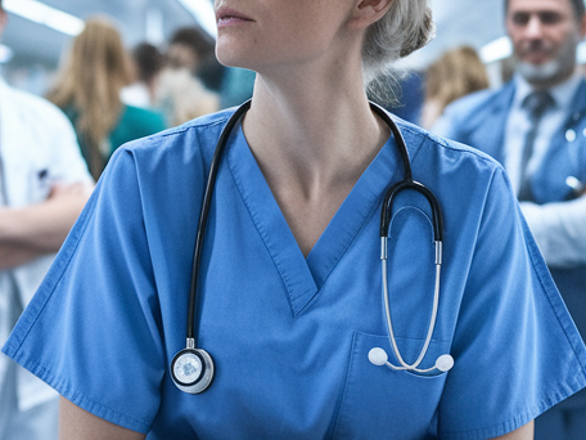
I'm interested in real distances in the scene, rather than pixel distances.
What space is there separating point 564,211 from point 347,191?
3.33 feet

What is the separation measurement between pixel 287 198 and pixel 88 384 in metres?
0.35

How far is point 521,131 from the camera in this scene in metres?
2.37

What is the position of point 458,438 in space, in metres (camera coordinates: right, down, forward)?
(0.21, 0.27, 1.12)

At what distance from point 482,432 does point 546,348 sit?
0.52 ft

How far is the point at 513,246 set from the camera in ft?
3.79

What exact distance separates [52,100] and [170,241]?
2096 mm

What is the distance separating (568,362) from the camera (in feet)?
3.86

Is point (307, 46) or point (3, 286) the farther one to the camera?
point (3, 286)

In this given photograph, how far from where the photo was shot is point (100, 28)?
298 cm

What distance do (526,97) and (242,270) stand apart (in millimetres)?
1521

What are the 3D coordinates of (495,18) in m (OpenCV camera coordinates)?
(2.40, -2.39, 10.31)

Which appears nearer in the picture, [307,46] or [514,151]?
[307,46]

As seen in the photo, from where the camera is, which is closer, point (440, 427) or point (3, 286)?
point (440, 427)

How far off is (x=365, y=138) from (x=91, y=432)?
20.9 inches

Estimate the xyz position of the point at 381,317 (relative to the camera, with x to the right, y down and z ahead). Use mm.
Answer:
(110, 120, 1102)

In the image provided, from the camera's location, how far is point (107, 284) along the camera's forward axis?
1.08 m

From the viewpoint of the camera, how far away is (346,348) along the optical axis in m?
1.08

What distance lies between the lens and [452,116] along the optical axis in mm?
2550

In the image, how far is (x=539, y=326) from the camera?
1.18 m

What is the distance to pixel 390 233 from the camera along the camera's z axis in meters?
1.15
